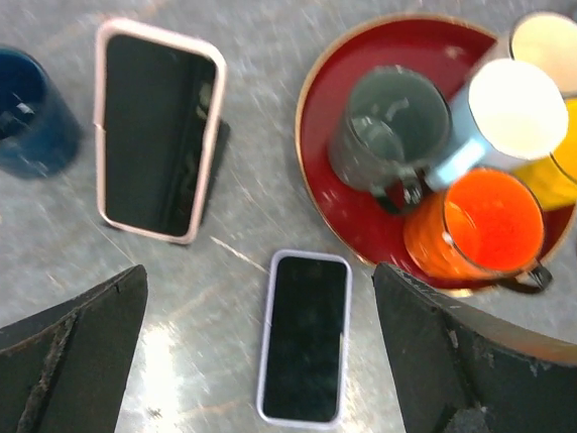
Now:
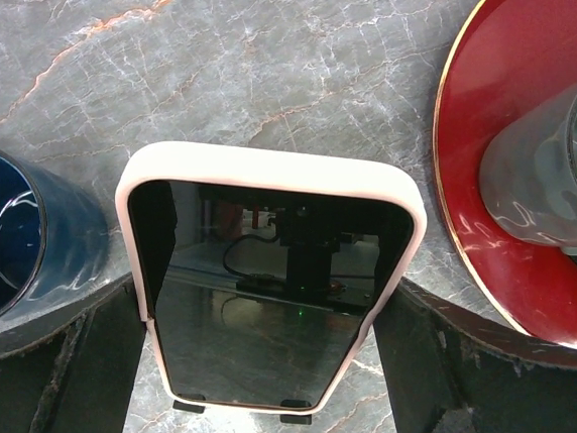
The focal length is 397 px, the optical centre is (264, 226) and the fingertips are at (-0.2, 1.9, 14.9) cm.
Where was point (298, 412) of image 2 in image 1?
[181, 238]
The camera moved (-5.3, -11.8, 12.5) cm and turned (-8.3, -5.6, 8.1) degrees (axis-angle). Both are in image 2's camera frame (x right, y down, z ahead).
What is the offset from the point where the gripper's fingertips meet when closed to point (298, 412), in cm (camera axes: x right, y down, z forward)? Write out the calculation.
Same point in image 1: (181, 238)
Lens distortion: small
With the camera's turn undone = (181, 238) rotated by (8.3, 5.6, -8.1) degrees = (219, 189)
Disparity in y = 189 - 412 = -223 px
Pixels from centre = 189 - 226 = -37 px
Depth = (focal length * move down - pixels from centre * move ahead) / disparity = (397 * (-11.8) - (-37) * 12.5) / (-223) = (-4684.6 - (-462.5)) / (-223) = -4222.1 / (-223) = 18.9 cm
Right of the camera = (x - centre x) * depth / focal length = (298 - 264) * 18.9 / 397 = 1.6 cm
Down from the camera = (y - centre y) * depth / focal length = (412 - 226) * 18.9 / 397 = 8.9 cm
Offset = (right, down, depth) - fingertips = (1.6, 8.9, 18.9) - (-0.2, 1.9, 14.9) = (1.8, 7.0, 4.0) cm
Between the fingers? no
